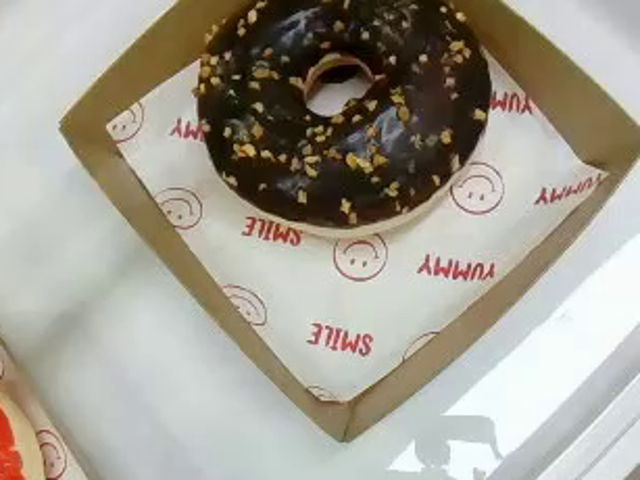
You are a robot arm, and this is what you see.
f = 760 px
### How far apart, point to point, are the point at <509, 3> and the point at <378, 11>? Report lengths in centimeters.
~5.7 cm

### Give me the depth of the point at <151, 374>. Report lengths in centimeters.
Depth: 24.6 cm.

### Is the point at <378, 11> nearer than 60 cm to the camera or not? Reply YES or NO.
YES

### How far is the point at <509, 3> from where the picture was taken? Report lengths in centimeters.
Estimated at 25.8 cm.

### What's the distance between the point at <538, 232> and the point at <151, 374>? Report lengths in centimeters.
Roughly 13.7 cm in a straight line.

### Estimate the camera's range to the point at <538, 232>. Report lengths in centimeters.
Depth: 24.0 cm.

